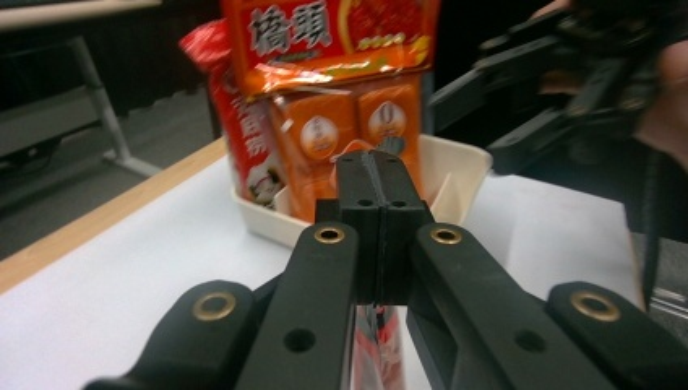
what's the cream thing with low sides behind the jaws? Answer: a plastic bin or tray
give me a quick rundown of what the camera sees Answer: A black gripper with its jaws closed is in the foreground over a white surface with a wooden edge. Behind it, a cream container holds red and orange packages, and something red and clear shows below the gripper tips. Another black linkage with part of a hand is at the upper right, and the background is dark with a table leg on the left.
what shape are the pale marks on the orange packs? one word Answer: ovals
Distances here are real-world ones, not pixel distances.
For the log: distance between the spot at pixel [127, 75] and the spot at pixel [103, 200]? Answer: 97.0 centimetres
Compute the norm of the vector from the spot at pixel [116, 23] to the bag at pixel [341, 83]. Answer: 107.1 centimetres
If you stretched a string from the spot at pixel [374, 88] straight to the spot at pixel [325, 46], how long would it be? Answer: 5.7 centimetres
